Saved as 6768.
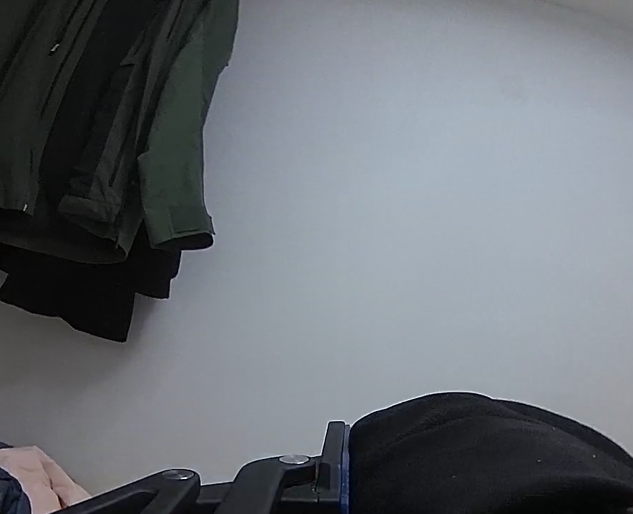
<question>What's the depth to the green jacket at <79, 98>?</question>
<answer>98.5 cm</answer>
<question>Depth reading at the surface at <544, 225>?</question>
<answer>115.0 cm</answer>
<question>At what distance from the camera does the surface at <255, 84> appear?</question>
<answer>124.7 cm</answer>
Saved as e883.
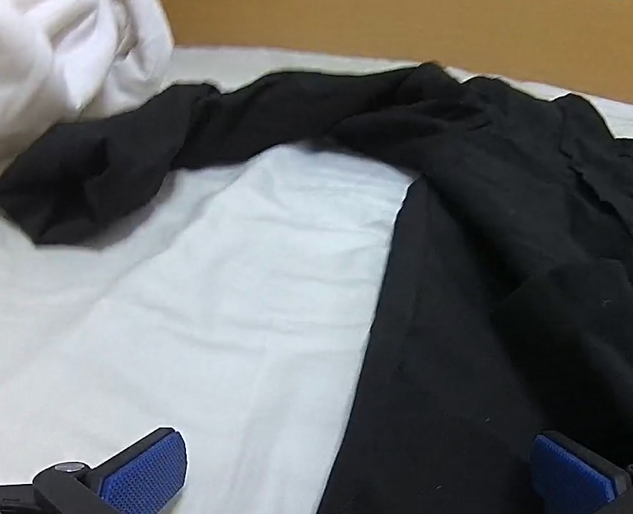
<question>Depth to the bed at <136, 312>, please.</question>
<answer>22.1 cm</answer>
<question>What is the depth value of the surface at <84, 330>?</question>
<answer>20.9 cm</answer>
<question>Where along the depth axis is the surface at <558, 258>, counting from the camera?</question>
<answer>22.5 cm</answer>
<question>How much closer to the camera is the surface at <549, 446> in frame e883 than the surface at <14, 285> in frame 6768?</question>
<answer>83.4 cm</answer>
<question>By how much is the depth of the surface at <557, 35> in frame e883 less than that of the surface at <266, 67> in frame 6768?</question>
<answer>43.5 cm</answer>
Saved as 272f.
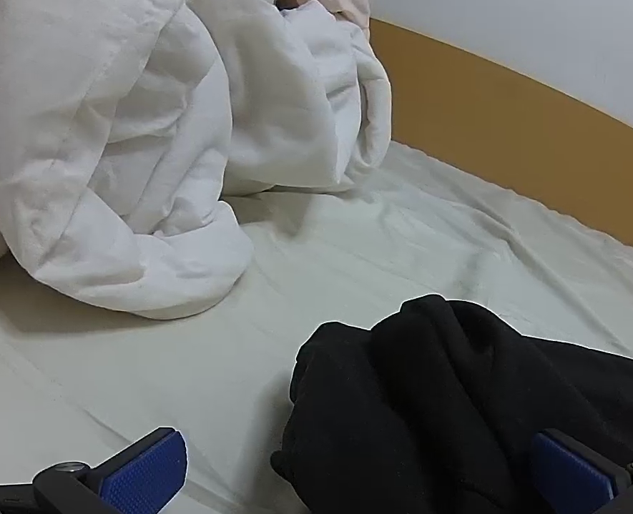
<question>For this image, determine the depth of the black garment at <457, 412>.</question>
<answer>13.9 cm</answer>
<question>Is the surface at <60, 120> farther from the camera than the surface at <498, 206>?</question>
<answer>No</answer>
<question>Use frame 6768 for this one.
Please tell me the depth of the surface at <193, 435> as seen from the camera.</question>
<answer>107.6 cm</answer>
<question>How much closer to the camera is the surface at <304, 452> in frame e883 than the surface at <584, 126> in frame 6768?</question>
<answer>104.4 cm</answer>
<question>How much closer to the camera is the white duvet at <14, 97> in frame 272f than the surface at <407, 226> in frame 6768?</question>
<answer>96.4 cm</answer>
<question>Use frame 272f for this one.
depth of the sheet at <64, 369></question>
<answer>19.9 cm</answer>
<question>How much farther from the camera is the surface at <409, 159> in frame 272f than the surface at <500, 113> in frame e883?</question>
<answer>43.2 cm</answer>
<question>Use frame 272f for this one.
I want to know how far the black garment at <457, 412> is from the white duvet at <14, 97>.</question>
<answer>20.6 cm</answer>
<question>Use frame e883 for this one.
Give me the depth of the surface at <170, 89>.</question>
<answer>35.7 cm</answer>
